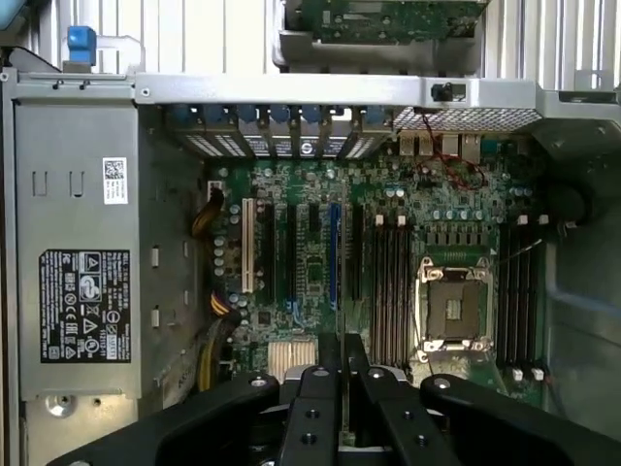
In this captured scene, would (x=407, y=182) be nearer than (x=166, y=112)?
No

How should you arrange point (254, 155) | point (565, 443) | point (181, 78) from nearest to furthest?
point (565, 443)
point (181, 78)
point (254, 155)

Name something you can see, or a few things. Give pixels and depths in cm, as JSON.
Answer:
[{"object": "green motherboard", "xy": [310, 252], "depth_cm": 36.5}, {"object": "cpu socket", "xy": [453, 309], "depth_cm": 36.9}]

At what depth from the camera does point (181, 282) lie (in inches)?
11.52

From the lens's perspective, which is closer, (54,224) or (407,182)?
(54,224)

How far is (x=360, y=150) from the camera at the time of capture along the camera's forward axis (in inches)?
12.54

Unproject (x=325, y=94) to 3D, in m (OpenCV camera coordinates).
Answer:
(0.009, -0.078, 0.209)

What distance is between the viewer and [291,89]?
20.8cm

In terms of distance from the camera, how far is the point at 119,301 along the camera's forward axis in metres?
0.215

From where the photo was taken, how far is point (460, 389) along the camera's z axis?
0.332 ft

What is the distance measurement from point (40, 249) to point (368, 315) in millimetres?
268

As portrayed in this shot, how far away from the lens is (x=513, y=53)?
385mm

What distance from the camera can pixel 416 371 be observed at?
36.9cm

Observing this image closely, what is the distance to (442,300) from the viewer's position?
36.8cm

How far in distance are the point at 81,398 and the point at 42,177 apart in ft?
0.421

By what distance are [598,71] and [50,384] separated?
1.769 feet

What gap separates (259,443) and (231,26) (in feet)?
1.253

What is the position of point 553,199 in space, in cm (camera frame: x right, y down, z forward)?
(23.1, -3.6, 35.8)
